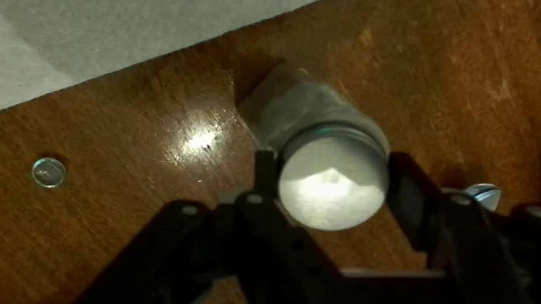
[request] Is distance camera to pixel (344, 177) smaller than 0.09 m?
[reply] No.
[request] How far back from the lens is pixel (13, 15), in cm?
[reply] Approx. 21 cm.
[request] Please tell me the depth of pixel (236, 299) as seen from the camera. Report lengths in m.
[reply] Approx. 0.30 m.
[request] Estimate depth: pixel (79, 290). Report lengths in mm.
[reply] Approx. 276 mm.
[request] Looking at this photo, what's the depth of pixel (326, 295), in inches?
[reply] Approx. 3 in.
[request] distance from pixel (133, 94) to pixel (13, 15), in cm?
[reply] Approx. 7 cm.
